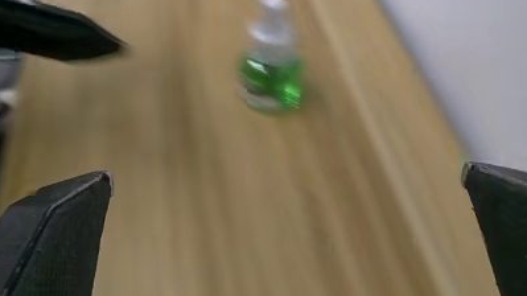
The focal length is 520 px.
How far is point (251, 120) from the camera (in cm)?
33.6
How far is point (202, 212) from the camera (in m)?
0.293
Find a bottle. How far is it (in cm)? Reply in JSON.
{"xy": [271, 66], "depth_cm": 32.9}
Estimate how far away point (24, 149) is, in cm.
32.7
